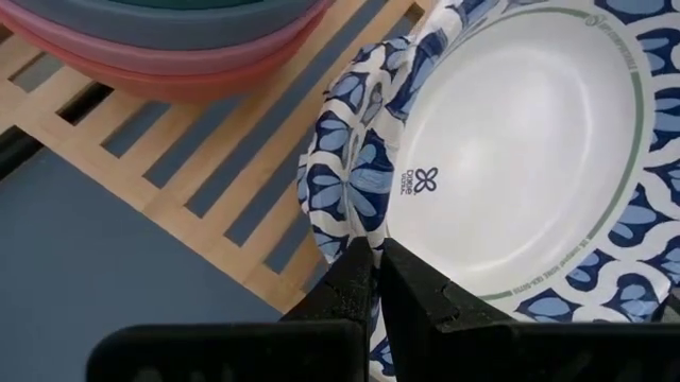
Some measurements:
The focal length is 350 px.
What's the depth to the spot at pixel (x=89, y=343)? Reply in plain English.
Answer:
12.0 in, roughly.
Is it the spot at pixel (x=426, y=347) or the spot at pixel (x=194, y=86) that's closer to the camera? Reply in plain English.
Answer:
The spot at pixel (x=426, y=347) is closer to the camera.
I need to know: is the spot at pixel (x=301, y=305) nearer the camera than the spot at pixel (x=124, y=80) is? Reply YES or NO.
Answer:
YES.
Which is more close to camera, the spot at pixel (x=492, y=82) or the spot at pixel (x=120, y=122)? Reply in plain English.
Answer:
The spot at pixel (x=492, y=82) is the nearer one.
